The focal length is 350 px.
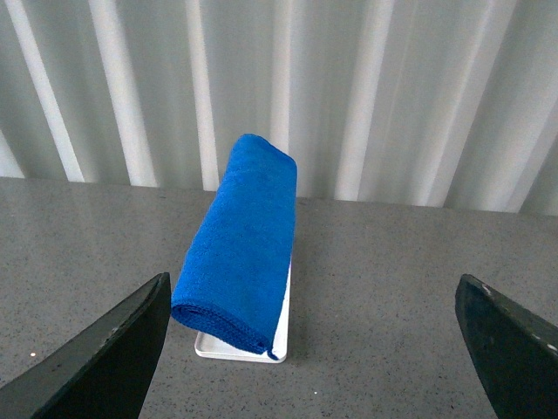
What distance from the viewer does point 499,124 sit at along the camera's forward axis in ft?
2.120

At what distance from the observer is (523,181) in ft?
2.222

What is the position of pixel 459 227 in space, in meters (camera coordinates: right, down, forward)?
(0.343, 0.024, 0.658)

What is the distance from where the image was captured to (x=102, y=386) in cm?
6.8

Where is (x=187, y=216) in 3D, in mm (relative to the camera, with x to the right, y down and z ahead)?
(-167, 4, 641)

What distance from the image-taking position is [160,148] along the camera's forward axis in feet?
2.298

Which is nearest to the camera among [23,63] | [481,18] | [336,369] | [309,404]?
[309,404]

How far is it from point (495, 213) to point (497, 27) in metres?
0.354

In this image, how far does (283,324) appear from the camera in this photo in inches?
17.15

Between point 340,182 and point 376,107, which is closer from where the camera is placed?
point 376,107

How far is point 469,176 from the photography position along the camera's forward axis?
71.4 cm

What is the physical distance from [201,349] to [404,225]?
0.435 metres

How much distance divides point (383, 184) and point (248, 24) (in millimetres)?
401

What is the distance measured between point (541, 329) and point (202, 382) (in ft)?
1.170

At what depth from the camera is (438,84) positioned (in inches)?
23.98

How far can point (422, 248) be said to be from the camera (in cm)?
59.3

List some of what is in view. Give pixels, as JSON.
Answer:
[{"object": "towel", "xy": [240, 245]}]

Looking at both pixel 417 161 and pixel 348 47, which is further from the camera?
pixel 417 161
